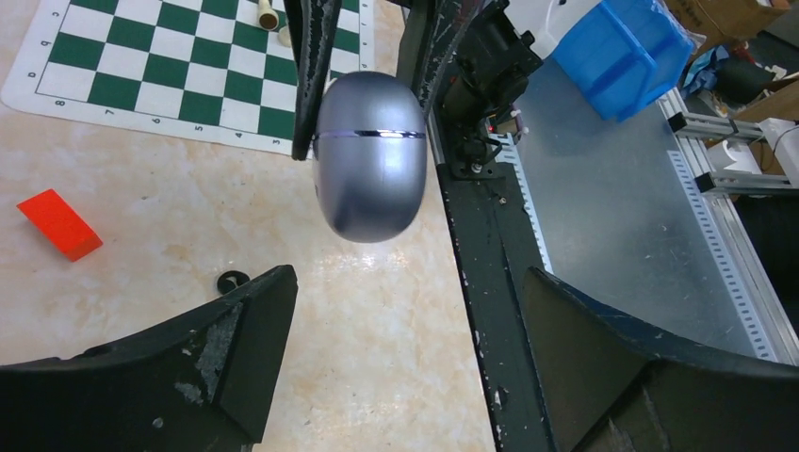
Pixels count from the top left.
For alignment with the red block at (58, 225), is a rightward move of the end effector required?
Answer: No.
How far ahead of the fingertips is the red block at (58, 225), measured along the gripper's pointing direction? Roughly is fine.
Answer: Close to 11 cm.
